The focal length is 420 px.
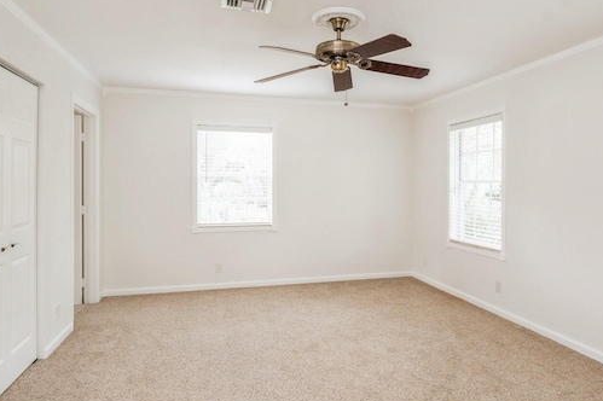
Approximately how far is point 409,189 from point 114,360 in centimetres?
429

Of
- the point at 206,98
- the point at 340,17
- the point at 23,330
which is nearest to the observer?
the point at 340,17

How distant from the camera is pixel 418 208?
5.94 m

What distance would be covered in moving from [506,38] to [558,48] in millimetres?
592

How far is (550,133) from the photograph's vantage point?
3603mm

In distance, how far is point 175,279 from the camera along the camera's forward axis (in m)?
5.42

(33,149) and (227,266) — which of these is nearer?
(33,149)

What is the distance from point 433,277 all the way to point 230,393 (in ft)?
11.6

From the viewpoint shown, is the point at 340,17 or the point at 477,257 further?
the point at 477,257

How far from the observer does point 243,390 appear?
2860 mm

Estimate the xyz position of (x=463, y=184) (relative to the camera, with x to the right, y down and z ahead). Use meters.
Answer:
(1.95, -0.20, 4.93)

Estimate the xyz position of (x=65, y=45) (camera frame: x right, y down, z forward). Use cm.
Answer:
(-194, -129, 361)

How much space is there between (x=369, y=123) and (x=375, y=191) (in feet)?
3.18

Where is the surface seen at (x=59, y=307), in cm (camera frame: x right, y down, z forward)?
(-204, 90, 375)

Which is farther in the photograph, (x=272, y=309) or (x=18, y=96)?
(x=272, y=309)

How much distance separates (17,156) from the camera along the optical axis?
3046 mm

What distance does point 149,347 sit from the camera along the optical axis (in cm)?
365

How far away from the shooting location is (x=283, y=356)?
11.1 feet

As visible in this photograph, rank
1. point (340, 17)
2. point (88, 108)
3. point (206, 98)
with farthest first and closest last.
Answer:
point (206, 98)
point (88, 108)
point (340, 17)

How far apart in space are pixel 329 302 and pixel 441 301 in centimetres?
130

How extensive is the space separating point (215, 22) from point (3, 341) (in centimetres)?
254

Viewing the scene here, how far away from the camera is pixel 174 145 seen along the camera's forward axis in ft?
17.5

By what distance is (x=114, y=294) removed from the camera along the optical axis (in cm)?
528
